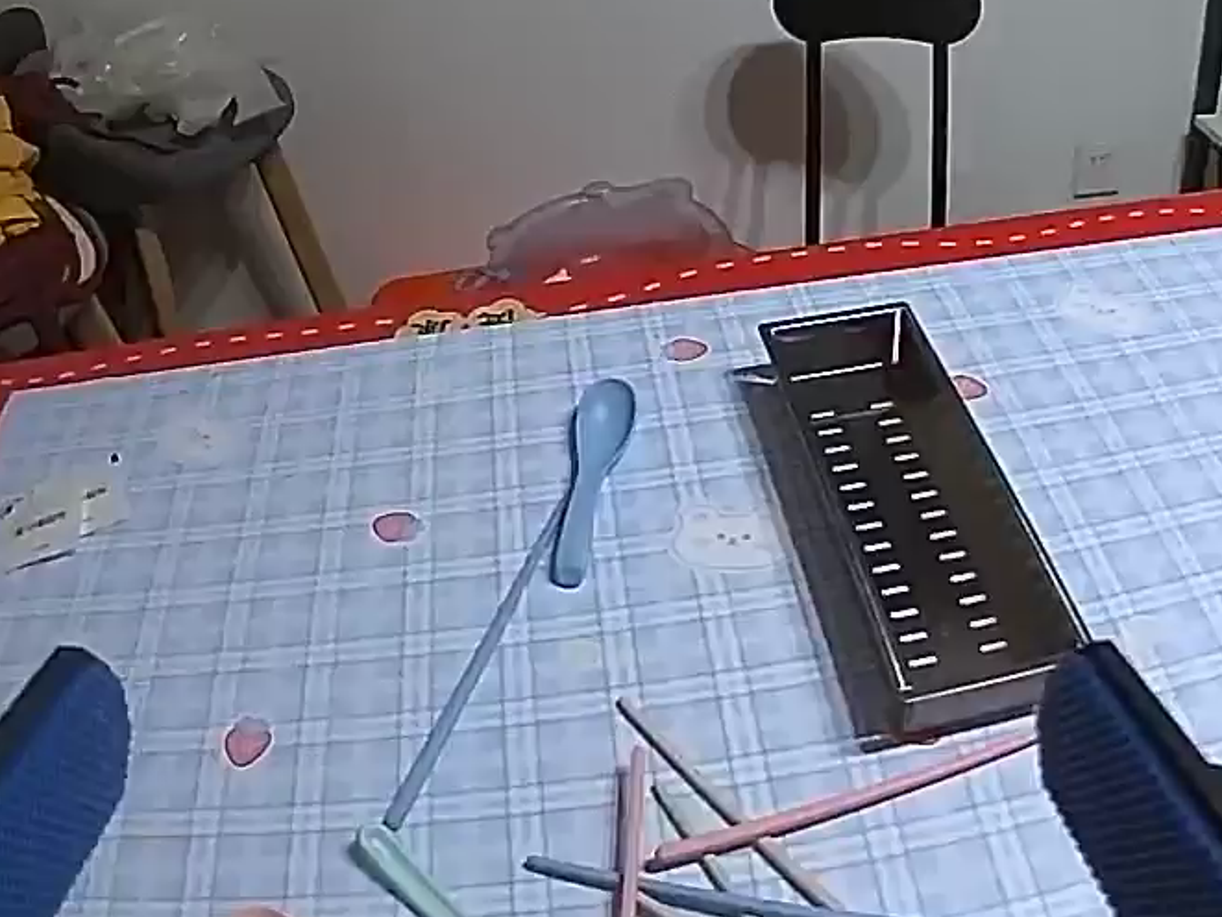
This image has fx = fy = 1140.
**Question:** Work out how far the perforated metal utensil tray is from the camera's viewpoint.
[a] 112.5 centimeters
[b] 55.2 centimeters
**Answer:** [b]

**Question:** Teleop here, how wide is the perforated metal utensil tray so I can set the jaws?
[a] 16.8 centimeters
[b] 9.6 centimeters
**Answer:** [b]

